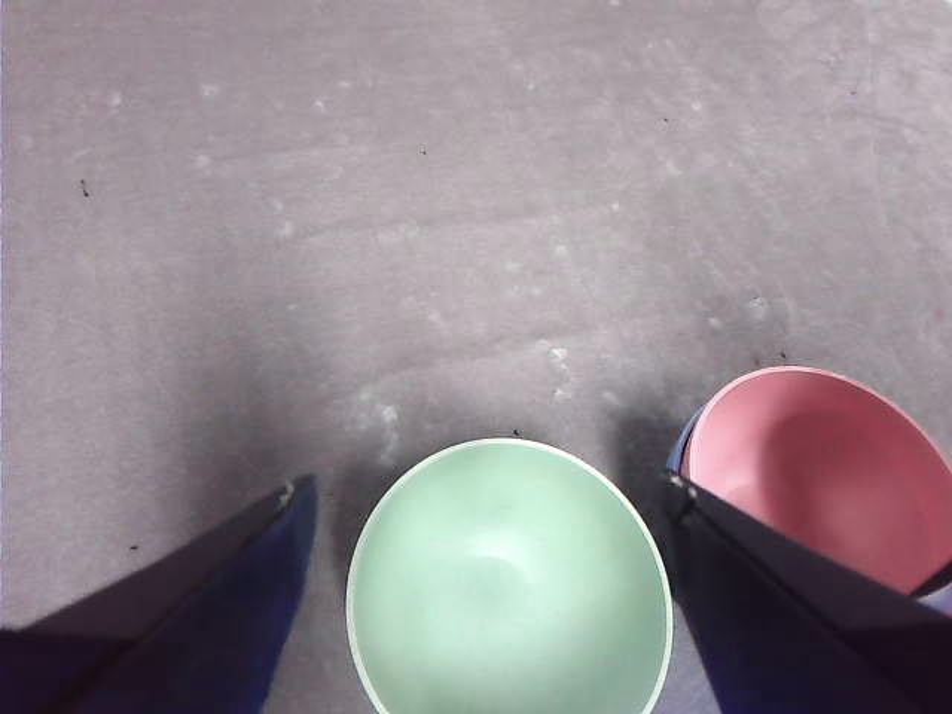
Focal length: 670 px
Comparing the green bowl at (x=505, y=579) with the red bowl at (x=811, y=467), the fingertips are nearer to the green bowl.
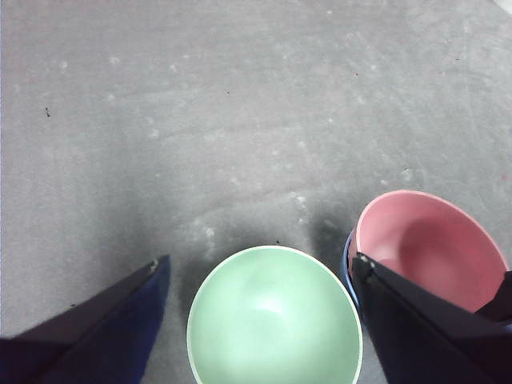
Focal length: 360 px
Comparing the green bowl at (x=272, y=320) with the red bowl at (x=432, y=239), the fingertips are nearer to the green bowl.
